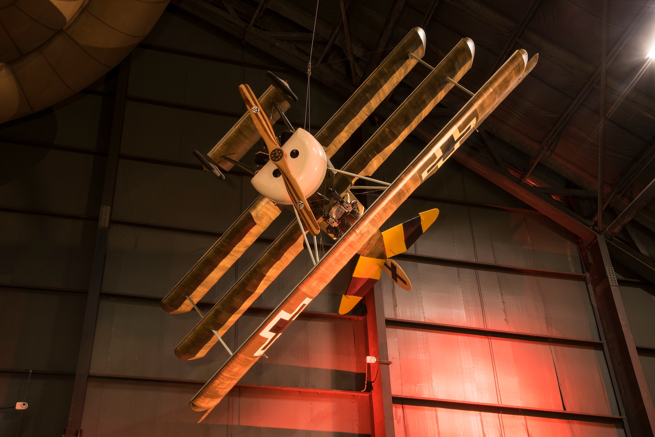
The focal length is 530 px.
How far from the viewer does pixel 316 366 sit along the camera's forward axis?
8586 millimetres

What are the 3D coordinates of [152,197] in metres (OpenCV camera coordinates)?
(-3.00, -0.35, 9.16)

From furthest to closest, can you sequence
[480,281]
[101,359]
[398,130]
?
1. [480,281]
2. [101,359]
3. [398,130]

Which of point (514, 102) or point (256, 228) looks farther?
point (514, 102)

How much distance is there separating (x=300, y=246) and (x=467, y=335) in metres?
4.25

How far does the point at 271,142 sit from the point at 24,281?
565 centimetres

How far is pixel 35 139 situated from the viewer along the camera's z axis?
9219 millimetres

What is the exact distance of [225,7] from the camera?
1077cm

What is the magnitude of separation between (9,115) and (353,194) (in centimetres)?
581

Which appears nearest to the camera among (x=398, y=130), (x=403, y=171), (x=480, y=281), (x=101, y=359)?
(x=403, y=171)

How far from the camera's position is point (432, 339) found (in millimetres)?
9094

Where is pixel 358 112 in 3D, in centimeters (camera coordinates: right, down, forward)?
(37, -128, 644)

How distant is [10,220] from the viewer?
8570 mm

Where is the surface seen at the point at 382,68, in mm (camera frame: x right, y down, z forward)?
(661, -1822, 6465)

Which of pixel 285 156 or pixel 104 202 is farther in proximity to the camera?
pixel 104 202

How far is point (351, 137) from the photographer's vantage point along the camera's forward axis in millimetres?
10883

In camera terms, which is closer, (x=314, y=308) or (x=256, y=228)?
(x=256, y=228)

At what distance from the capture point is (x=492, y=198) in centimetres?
1079

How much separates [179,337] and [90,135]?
4101 mm

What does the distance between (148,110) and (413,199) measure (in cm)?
525

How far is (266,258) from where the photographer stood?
253 inches

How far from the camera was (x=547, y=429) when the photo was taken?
28.7ft

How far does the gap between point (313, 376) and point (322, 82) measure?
19.3ft
